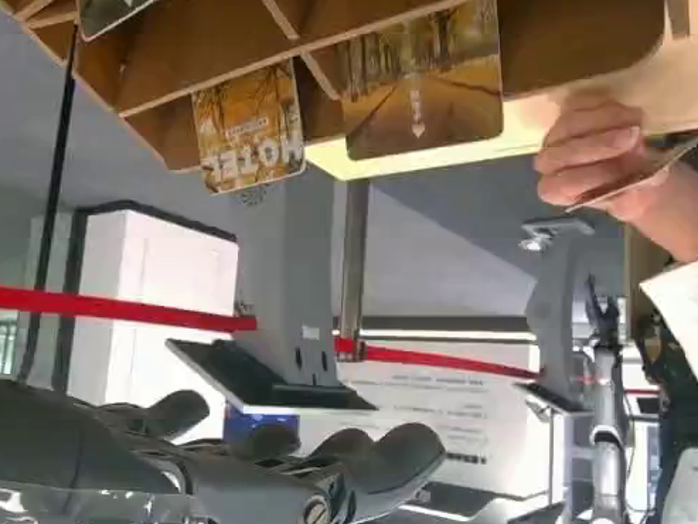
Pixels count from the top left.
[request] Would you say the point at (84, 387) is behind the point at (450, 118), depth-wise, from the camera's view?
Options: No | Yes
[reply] Yes
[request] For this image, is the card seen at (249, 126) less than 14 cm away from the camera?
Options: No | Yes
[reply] No
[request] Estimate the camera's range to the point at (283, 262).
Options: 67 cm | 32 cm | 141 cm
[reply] 141 cm
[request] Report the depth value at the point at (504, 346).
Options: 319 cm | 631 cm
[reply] 631 cm
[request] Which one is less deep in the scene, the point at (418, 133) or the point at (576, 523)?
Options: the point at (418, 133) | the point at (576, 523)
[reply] the point at (418, 133)
